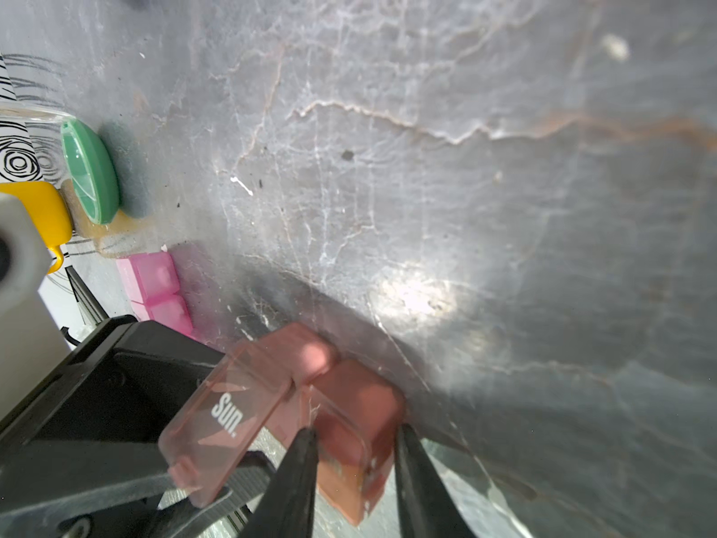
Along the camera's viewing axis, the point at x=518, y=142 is 0.058 meters out.
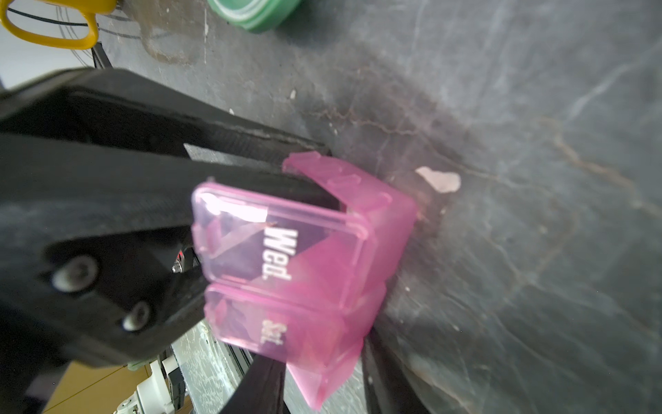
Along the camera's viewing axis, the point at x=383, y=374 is 0.068 meters out.
